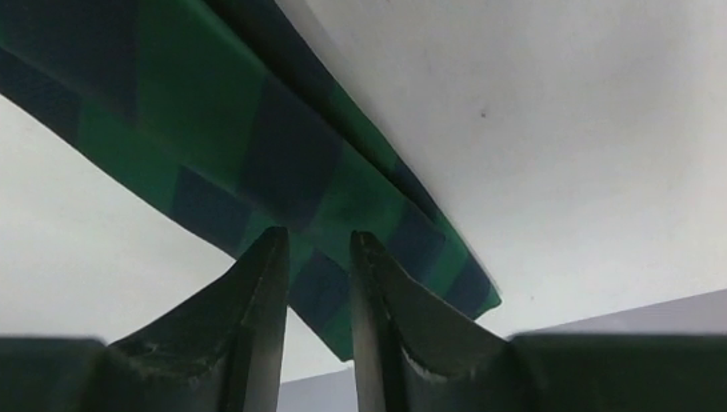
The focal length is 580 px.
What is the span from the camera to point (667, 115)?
145mm

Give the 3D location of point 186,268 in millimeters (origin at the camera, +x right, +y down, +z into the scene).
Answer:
(-61, 21, 196)

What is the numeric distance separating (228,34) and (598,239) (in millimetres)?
153

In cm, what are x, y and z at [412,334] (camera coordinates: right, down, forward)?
(0.6, 1.7, 7.8)

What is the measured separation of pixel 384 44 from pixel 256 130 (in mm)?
32

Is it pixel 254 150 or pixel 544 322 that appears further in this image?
pixel 544 322

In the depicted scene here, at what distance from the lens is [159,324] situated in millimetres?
81

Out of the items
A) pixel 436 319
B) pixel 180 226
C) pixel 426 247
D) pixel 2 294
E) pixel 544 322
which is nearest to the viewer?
pixel 436 319

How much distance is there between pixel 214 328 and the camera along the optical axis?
8.0cm

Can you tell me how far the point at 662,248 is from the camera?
0.713 ft

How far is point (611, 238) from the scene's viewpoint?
20.4cm

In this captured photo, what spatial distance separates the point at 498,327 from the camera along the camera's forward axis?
28.2 cm

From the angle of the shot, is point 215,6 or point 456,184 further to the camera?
point 456,184

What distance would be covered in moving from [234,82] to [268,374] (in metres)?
0.057

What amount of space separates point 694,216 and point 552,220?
0.049m

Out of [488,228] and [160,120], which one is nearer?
[160,120]

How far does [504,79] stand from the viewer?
5.00 inches

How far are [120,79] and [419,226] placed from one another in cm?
9.3

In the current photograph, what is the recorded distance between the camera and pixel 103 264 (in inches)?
7.42

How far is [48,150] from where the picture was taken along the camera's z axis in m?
0.133

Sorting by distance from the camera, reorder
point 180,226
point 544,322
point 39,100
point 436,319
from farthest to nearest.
point 544,322
point 180,226
point 39,100
point 436,319

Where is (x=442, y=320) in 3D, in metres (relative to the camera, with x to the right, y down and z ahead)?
(0.011, 0.016, 0.086)

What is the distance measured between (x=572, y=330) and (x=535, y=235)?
0.110 metres
